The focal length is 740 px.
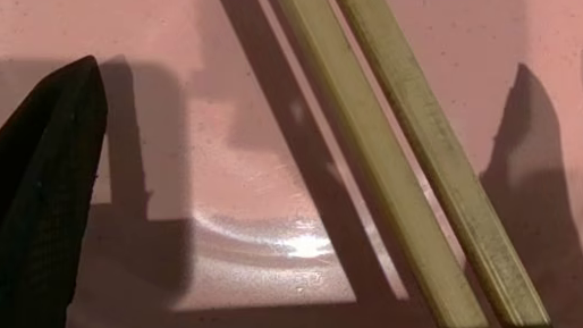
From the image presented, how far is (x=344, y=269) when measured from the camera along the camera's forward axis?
141mm

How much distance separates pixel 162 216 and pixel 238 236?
1.4 centimetres

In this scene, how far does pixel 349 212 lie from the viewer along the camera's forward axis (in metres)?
0.14

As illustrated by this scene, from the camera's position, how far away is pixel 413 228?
106mm

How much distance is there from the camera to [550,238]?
14.4cm

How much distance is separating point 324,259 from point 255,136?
27mm

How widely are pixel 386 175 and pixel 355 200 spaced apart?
3.6 centimetres

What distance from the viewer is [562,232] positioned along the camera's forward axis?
0.14 meters

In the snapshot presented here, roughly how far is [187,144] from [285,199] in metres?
0.02

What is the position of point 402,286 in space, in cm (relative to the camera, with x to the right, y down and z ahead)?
(2.1, 2.3, 14.2)

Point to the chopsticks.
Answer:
(379, 65)

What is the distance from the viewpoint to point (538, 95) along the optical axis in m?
0.15

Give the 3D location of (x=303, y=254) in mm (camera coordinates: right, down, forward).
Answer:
(2, 17, 140)

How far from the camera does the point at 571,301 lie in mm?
138

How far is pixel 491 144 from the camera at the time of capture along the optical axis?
14.7cm
